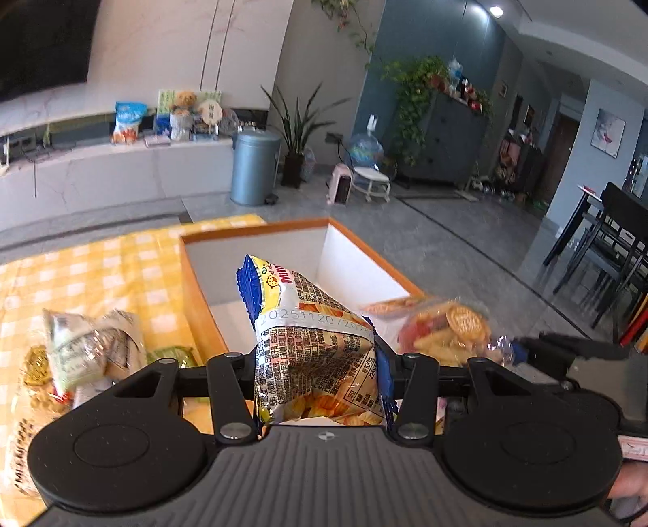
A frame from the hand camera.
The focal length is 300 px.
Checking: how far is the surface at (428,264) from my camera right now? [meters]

Somewhere near 1.476 m.

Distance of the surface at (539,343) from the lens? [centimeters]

About 16.8 cm from the camera.

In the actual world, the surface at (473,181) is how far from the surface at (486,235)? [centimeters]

The distance is about 152.6 cm.

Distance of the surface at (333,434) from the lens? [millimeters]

The camera is 61 mm from the surface at (333,434).

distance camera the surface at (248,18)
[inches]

The camera is 50.0 in from the surface at (248,18).

